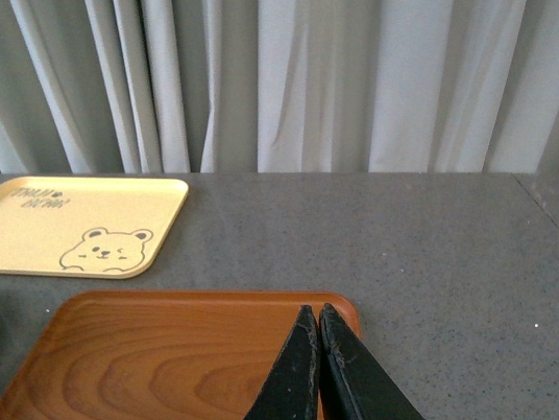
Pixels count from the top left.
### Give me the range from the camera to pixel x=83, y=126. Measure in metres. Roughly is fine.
0.69 m

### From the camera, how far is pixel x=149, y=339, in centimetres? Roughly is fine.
40 cm

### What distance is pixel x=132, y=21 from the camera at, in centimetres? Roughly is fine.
58 cm

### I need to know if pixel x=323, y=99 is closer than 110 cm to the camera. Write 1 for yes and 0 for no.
1

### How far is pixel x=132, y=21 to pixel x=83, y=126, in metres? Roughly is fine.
0.20 m

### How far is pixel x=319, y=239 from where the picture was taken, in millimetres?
538 mm

